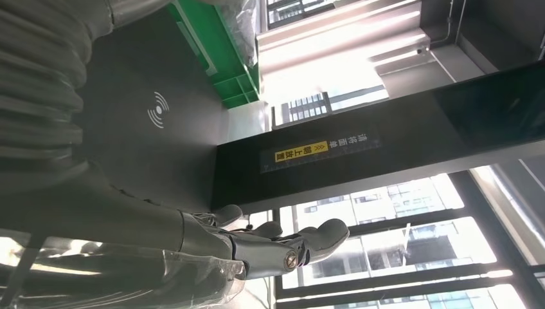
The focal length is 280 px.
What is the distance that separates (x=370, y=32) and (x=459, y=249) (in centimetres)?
285.1

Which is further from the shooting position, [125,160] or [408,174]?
[408,174]

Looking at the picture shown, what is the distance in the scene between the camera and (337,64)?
3859 mm

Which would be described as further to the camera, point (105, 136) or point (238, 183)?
point (238, 183)

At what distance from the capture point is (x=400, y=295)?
2646 mm

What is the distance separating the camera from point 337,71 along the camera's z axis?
3918 mm

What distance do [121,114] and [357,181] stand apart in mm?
327

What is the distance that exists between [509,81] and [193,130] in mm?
509

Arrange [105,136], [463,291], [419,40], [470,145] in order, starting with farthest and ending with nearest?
[419,40] > [463,291] > [470,145] > [105,136]

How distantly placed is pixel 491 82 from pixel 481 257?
9.279 ft

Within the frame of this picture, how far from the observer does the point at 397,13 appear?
11.884 ft

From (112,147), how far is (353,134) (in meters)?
0.345

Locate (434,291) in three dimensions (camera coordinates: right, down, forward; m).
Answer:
(1.513, 1.245, 2.551)

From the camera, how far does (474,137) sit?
0.394 metres

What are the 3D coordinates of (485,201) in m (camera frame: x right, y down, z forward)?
(2.070, 0.423, 2.649)

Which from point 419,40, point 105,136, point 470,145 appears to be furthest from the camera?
point 419,40

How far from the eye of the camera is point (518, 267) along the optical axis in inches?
89.46

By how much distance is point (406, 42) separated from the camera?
364.1cm

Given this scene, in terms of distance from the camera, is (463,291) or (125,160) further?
(463,291)

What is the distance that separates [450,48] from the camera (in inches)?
138.59

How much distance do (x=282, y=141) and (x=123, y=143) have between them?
0.865 ft

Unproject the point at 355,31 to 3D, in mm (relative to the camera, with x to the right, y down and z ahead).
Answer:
(1152, -1736, 3770)

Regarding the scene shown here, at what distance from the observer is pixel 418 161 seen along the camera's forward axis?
15.74 inches
